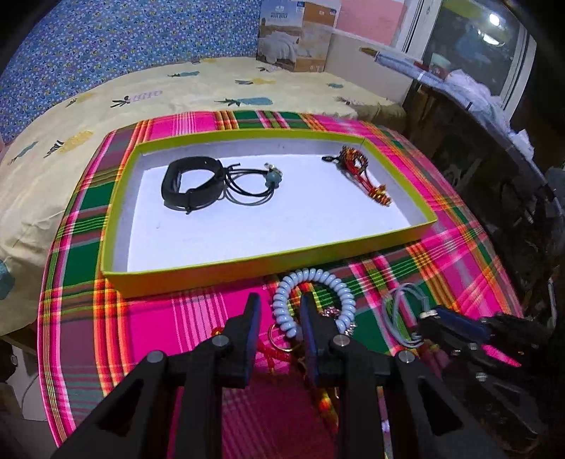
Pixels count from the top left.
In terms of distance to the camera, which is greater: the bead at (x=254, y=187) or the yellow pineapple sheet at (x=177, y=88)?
the yellow pineapple sheet
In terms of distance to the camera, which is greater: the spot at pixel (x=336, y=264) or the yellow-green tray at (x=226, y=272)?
the spot at pixel (x=336, y=264)
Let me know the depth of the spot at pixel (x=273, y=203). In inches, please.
approximately 7.4 inches
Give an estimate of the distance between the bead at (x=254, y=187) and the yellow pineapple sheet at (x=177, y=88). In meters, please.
approximately 0.735 meters
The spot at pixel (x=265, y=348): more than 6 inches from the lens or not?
no
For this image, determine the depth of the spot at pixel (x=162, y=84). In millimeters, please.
approximately 623 millimeters
